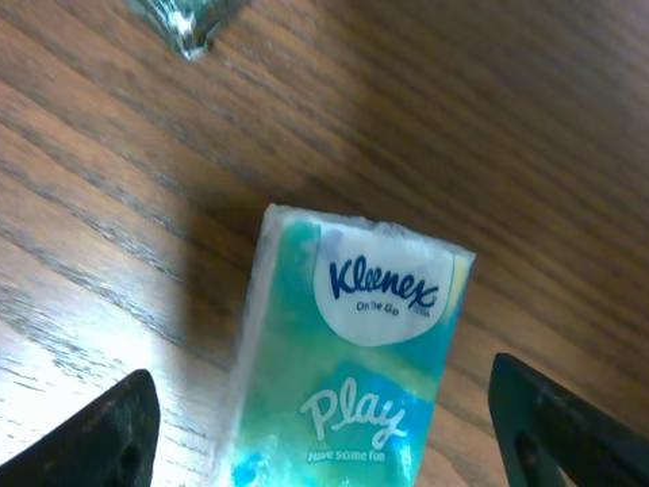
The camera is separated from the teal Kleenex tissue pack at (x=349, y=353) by 0.097 m.
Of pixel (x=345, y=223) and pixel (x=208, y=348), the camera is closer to pixel (x=345, y=223).
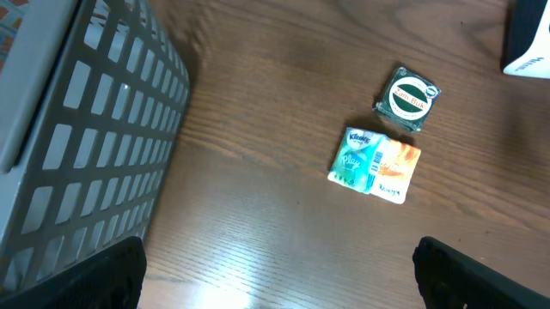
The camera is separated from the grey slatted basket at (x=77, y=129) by 0.167 m.
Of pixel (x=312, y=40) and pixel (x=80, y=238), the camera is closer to pixel (x=80, y=238).
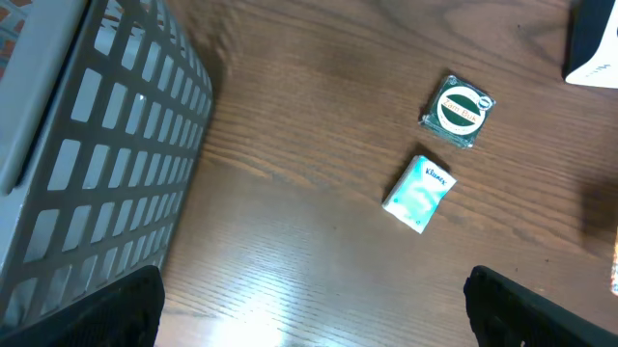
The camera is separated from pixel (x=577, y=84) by 0.379 m.
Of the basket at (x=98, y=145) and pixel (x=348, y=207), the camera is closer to the basket at (x=98, y=145).
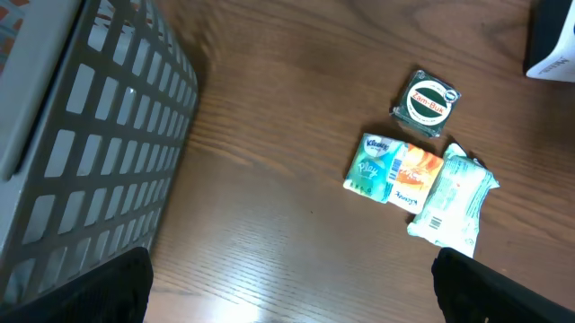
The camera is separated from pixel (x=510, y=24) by 0.385 m.
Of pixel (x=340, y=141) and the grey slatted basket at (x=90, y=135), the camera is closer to the grey slatted basket at (x=90, y=135).
